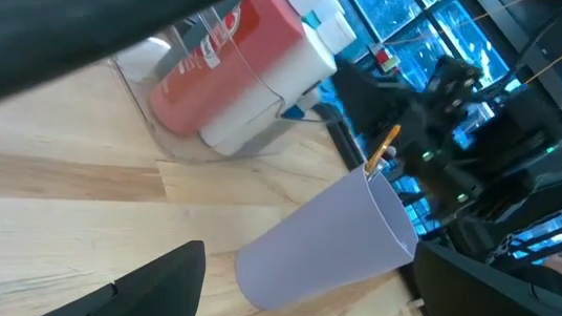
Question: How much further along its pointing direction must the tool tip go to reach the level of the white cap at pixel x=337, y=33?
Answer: 20.2 cm

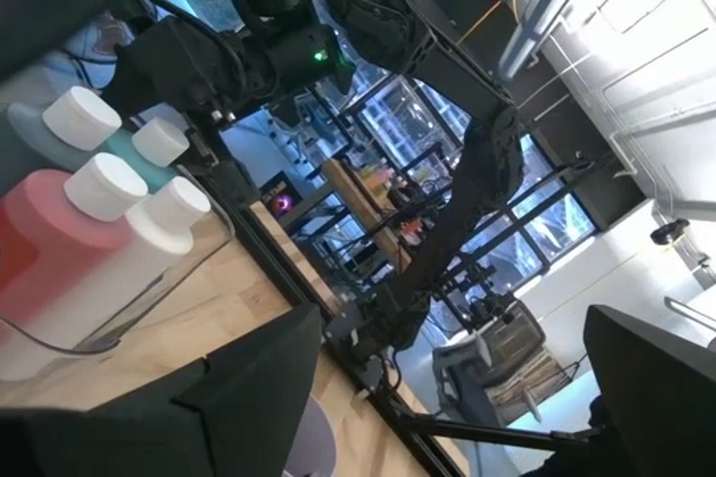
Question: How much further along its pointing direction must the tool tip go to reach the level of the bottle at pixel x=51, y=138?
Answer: 13.0 cm

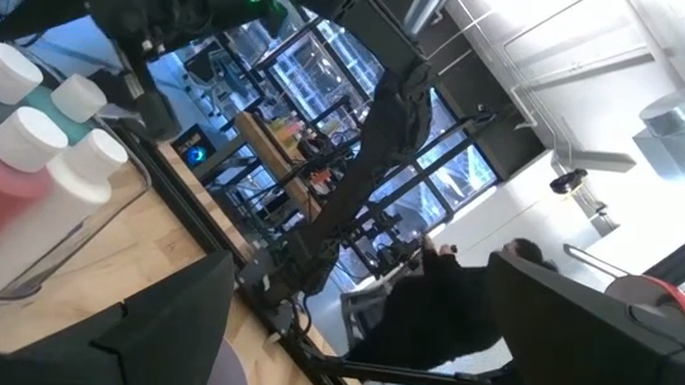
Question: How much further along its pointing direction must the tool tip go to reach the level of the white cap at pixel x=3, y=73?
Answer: 13.5 cm

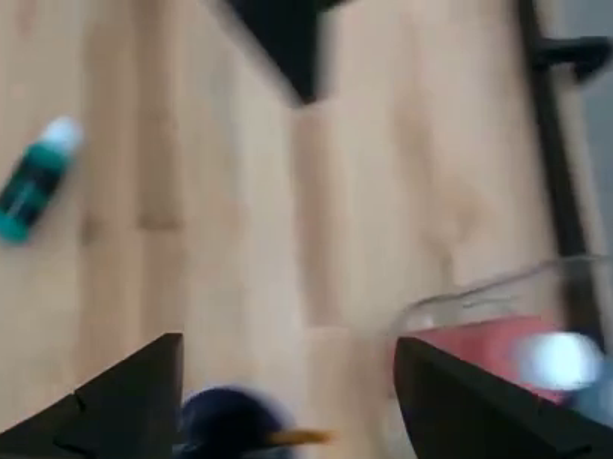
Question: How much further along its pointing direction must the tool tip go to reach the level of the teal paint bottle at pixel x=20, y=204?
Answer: 26.0 cm

